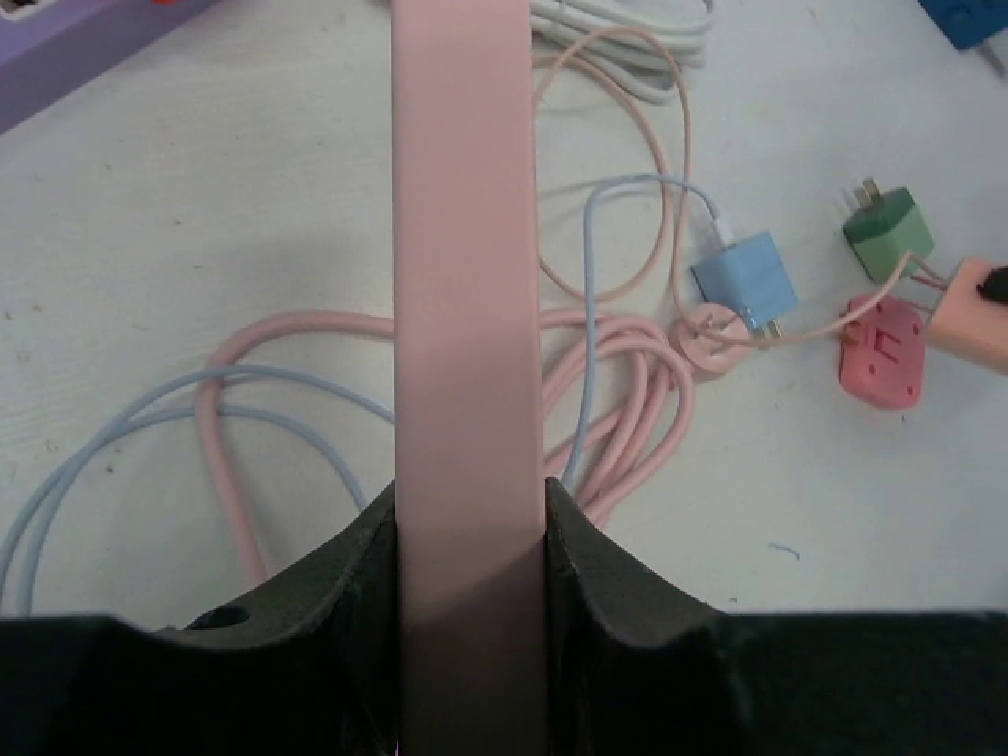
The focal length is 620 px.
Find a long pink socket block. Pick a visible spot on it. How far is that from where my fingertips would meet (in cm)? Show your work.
Where the fingertips would meet: pixel (480, 484), depth: about 14.8 cm
Long pink socket block: pixel (470, 511), depth: about 10.6 cm
Ahead = object depth - fingertip depth = 10.6 - 14.8 = -4.2 cm
Right of the fingertips: about 0.1 cm
Down from the fingertips: about -0.2 cm
Distance = sqrt(ahead^2 + right^2 + down^2) = sqrt((-4.2)^2 + 0.1^2 + (-0.2)^2) = 4.2 cm
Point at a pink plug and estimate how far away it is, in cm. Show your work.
Location: (884, 342)
Edges: (878, 406), (887, 296)
Size in pixels = sqrt((887 - 878)^2 + (406 - 296)^2) = 110 px
Actual size: about 6.8 cm
Depth = focal length * actual size / size in pixels = 620 * 6.8 / 110 = 38.3 cm
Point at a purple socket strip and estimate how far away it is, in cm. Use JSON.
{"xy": [57, 43], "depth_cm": 18.9}
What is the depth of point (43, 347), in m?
0.199
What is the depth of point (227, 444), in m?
0.219
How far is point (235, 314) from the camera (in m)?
0.226
